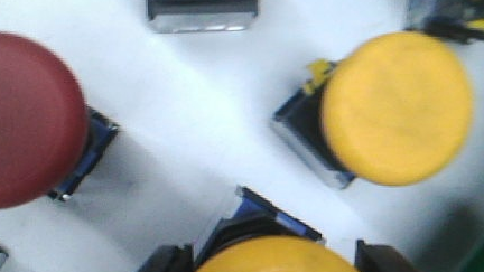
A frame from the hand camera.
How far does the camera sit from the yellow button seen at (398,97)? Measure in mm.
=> 133
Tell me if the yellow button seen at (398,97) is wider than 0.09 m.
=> No.
